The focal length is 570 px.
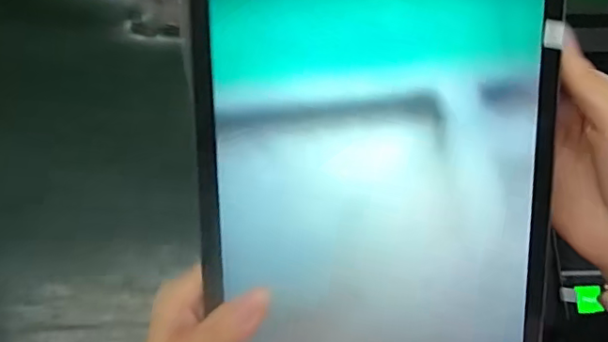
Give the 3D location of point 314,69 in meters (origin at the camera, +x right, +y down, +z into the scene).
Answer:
(0.005, -0.046, 0.257)

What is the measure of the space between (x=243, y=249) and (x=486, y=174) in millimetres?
121

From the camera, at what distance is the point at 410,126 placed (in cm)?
26.1

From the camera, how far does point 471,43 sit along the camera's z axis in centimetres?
24.7

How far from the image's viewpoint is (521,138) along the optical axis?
254mm

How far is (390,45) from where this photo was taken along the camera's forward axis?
0.254m

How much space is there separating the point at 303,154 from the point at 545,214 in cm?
12.0

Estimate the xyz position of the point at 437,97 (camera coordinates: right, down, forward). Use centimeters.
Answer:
(6.2, -3.4, 25.6)

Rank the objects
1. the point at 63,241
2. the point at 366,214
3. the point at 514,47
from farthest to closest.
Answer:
the point at 63,241 → the point at 366,214 → the point at 514,47

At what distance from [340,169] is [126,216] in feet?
1.123

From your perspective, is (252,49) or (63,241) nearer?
(252,49)

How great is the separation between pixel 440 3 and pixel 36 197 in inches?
16.80

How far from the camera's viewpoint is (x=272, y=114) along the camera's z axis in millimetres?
261

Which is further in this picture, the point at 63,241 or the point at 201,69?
the point at 63,241

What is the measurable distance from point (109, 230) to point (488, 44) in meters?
0.414

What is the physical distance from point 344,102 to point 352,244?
0.224 ft

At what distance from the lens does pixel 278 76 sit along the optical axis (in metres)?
0.258

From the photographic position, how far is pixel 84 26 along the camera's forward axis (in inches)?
22.94

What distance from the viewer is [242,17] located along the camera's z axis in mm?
253

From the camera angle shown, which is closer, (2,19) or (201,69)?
(201,69)

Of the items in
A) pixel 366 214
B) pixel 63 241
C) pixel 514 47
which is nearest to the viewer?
pixel 514 47

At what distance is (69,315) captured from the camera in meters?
0.535

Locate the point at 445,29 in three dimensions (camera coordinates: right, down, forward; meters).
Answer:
(0.064, -0.064, 0.248)
